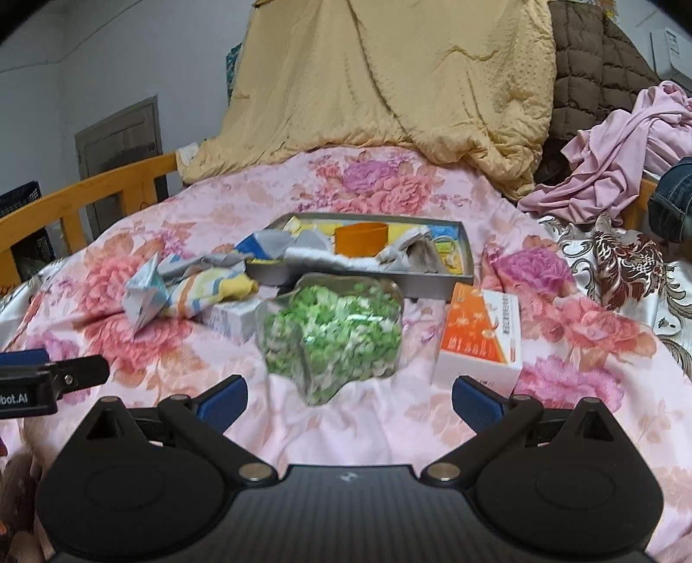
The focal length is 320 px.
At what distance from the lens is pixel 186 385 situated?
262 millimetres

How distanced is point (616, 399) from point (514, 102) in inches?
31.51

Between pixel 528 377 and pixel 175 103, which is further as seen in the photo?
pixel 175 103

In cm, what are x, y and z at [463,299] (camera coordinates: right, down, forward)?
(11.9, -0.1, 32.2)

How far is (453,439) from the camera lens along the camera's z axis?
0.227 metres

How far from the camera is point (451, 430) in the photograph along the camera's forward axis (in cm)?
23.5

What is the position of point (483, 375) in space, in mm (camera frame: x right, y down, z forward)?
(113, 63, 252)

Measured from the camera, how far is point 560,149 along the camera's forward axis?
623 millimetres

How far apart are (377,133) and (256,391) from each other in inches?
30.17

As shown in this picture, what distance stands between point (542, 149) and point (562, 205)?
0.998 feet

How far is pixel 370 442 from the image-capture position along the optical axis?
22.3cm

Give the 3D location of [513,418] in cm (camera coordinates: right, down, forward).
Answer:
(4.4, 3.1, 7.4)

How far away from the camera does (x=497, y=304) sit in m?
0.317

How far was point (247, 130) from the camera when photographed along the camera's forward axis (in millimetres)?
981

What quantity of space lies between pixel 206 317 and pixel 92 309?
0.157 m

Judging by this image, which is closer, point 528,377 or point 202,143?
point 528,377

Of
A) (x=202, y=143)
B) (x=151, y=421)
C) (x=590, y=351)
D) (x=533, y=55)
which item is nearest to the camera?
(x=151, y=421)

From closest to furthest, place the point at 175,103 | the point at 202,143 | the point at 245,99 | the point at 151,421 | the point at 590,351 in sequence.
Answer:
the point at 151,421, the point at 590,351, the point at 202,143, the point at 245,99, the point at 175,103

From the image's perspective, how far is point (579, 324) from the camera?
29.1cm

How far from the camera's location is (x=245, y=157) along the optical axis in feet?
2.758

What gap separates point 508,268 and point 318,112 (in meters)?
0.744

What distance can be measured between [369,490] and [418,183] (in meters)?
0.757

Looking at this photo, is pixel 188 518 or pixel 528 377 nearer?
pixel 188 518
